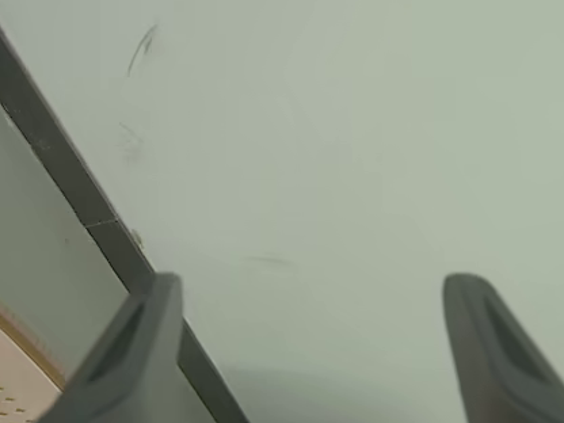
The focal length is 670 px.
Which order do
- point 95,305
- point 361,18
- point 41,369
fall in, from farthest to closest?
point 95,305 → point 361,18 → point 41,369

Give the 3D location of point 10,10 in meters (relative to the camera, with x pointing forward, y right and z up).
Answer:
(0.625, -0.251, 0.187)

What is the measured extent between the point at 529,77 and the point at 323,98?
18.0 centimetres

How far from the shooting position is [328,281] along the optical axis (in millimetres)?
725

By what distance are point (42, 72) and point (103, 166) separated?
0.11 m

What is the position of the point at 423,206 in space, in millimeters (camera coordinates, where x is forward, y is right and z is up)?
(642, 139, 5)

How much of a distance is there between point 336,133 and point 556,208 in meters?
0.22

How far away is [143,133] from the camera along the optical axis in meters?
0.67

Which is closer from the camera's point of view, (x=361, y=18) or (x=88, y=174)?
(x=361, y=18)

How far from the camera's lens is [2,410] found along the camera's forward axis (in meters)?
0.48

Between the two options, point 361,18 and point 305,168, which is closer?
point 361,18

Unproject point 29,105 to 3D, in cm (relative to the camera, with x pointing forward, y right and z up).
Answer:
(67.7, -25.1, 10.7)

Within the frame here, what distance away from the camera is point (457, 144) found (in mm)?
596

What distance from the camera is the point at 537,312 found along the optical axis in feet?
2.22

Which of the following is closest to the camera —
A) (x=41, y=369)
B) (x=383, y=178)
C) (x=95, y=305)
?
(x=41, y=369)

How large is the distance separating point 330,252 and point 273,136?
145 millimetres

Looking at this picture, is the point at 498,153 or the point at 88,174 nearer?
the point at 498,153

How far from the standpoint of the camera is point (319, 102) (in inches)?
23.85

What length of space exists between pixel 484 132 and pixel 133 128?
0.34m

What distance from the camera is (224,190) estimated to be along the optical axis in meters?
0.69

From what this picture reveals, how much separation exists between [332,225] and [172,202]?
172 millimetres

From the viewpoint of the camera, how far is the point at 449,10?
530 millimetres

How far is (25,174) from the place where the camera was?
0.69m
